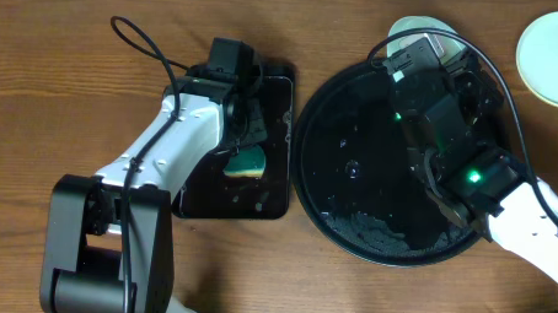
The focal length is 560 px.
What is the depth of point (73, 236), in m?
0.454
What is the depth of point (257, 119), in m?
0.825
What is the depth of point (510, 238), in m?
0.526
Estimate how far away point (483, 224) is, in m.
0.546
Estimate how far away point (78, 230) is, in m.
0.453
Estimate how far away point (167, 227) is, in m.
0.473
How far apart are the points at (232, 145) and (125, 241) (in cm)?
37.2
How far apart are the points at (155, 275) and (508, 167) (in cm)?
34.1
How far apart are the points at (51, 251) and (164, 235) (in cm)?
9.0
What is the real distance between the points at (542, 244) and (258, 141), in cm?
44.4
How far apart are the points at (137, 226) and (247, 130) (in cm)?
37.7
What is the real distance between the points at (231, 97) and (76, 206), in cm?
24.9
